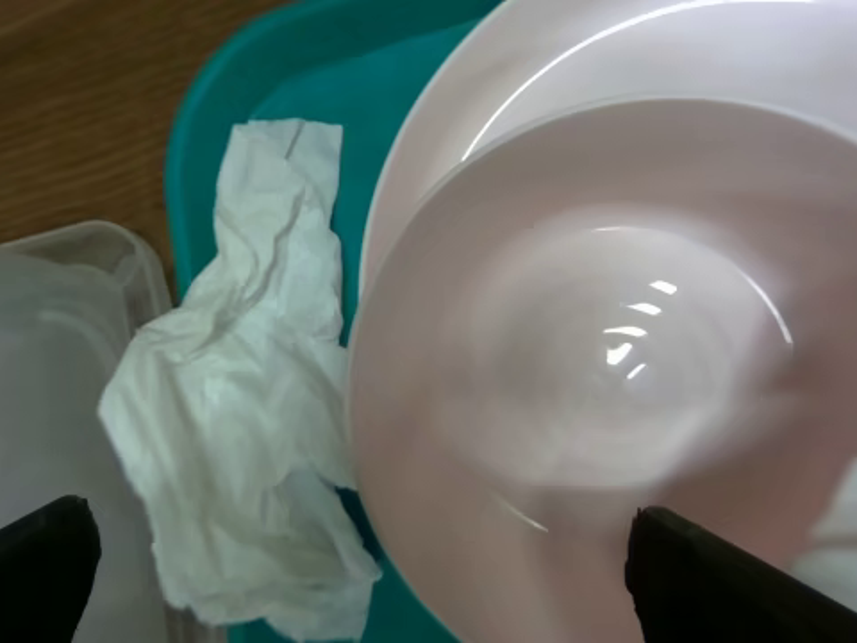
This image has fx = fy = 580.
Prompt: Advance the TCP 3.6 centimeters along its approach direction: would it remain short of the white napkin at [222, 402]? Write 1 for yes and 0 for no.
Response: 1

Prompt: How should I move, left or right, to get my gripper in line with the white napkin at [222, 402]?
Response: Pretty sure it's left.

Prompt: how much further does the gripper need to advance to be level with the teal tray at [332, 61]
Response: 0.128 meters forward.

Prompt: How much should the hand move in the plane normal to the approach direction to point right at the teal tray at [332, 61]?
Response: Shift 0.009 meters left and 0.066 meters up.

